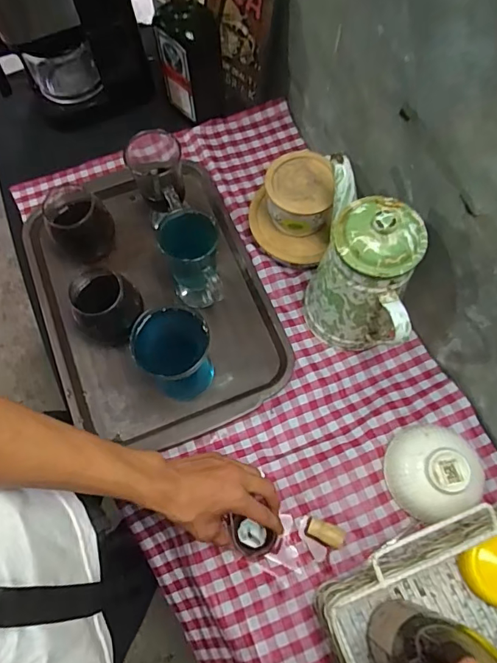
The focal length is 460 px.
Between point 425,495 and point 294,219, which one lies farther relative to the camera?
point 294,219

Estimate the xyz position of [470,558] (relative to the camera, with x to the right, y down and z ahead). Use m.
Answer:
(0.240, 0.246, 0.500)

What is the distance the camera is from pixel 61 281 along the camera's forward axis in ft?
2.204

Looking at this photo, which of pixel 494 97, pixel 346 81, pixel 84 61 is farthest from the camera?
pixel 84 61

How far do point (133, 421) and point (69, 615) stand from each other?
0.267m

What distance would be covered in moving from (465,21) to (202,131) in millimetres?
466

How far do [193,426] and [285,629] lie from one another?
0.804ft

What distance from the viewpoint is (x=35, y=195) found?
0.733 metres

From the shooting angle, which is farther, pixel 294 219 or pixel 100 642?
pixel 294 219

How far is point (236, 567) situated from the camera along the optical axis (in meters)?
0.518

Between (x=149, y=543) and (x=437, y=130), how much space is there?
579 millimetres

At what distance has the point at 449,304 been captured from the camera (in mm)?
550

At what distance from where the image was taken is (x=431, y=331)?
614mm

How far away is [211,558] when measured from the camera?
525 mm

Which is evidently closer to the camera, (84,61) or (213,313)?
(213,313)

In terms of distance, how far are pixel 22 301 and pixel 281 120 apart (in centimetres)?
103.7

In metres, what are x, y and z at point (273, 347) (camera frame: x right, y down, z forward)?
(0.035, 0.022, 0.631)

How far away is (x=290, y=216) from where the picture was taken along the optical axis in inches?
23.76

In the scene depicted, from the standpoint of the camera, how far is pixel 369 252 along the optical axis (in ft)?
1.549

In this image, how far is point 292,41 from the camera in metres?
0.676

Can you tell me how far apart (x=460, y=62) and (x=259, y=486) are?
432 mm

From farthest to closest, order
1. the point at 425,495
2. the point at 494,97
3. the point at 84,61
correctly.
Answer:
the point at 84,61 > the point at 425,495 > the point at 494,97

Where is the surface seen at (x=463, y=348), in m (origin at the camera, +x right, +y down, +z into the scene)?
(0.258, 0.021, 0.555)
